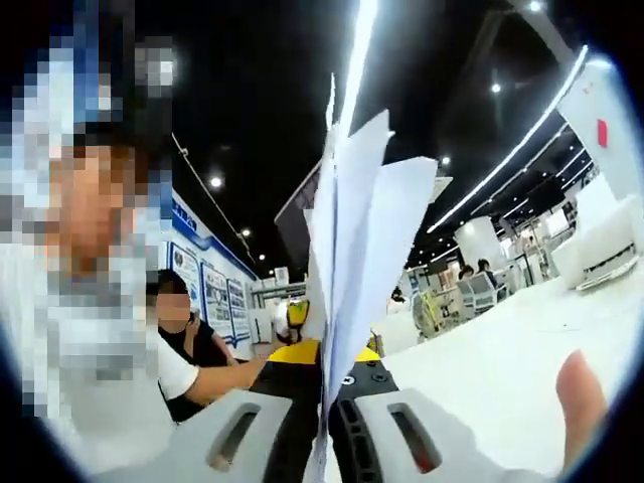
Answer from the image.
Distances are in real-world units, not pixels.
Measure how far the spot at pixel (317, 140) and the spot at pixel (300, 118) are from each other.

0.40 meters

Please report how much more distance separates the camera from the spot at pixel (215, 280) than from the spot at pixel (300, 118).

0.88 meters

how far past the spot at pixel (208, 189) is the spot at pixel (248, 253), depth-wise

2.10 meters

